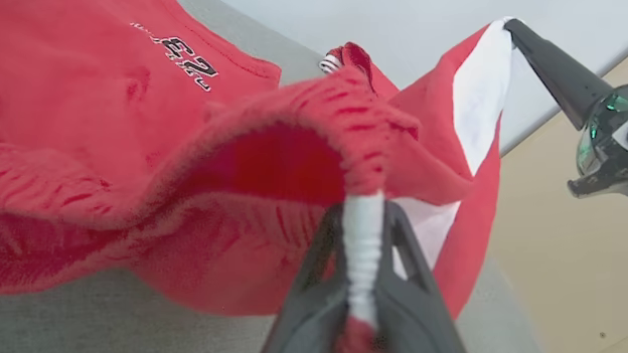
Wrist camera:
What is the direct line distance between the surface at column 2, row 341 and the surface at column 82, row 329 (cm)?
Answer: 2.8 cm
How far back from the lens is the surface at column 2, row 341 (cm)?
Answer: 16.8 cm
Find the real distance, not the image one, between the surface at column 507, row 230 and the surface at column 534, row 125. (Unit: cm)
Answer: 27.9 cm
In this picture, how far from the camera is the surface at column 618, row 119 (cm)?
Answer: 26.3 cm
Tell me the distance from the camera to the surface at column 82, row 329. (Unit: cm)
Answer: 19.0 cm
